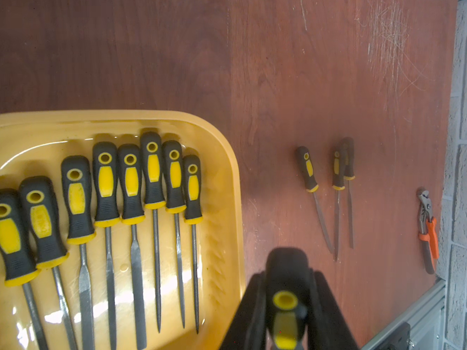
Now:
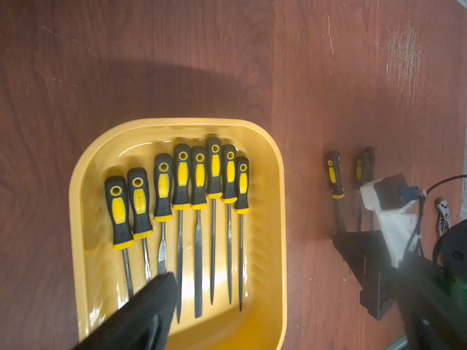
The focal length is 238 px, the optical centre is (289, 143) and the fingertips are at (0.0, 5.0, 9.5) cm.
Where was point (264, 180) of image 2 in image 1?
[219, 183]
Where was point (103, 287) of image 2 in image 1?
out of view
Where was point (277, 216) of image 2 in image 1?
[233, 226]
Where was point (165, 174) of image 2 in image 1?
[78, 184]
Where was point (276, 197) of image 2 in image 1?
[230, 204]
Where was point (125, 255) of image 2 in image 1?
[27, 290]
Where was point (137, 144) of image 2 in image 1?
[37, 145]
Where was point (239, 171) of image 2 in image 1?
[187, 174]
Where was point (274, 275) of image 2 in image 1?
[231, 292]
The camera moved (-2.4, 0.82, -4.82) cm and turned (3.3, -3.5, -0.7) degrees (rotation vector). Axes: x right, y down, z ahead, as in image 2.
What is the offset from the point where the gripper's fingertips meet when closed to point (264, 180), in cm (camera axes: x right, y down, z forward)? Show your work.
Same point in image 1: (219, 183)
Lens distortion: small
Corrected for the turn = (219, 183) rotated by (-3.3, 3.5, 0.7) degrees = (233, 196)
Disparity in x = 233 - 264 = -31 px
Pixels from centre = 233 - 289 = -56 px
Depth = (focal length * move right - pixels from centre * move ahead) / disparity = (238 * (-2.4) - (-56) * (-4.82)) / (-31) = (-571.2 - 269.92) / (-31) = -841.12 / (-31) = 27.1 cm
Right of the camera: about -2.8 cm
Down from the camera: about 3.9 cm
Offset = (right, down, depth) - fingertips = (-2.8, 3.9, 27.1) - (0.0, 5.0, 9.5) = (-2.8, -1.1, 17.6) cm
Would the fingertips close on that exact spot? no
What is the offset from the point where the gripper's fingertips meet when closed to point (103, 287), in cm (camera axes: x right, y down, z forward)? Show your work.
Same point in image 1: out of view, so can't triangulate
Depth: about 20.9 cm
Right of the camera: about -16.4 cm
Down from the camera: about 11.8 cm
Offset = (right, down, depth) - fingertips = (-16.4, 11.8, 20.9) - (0.0, 5.0, 9.5) = (-16.4, 6.8, 11.4) cm
Would the fingertips close on that exact spot? no
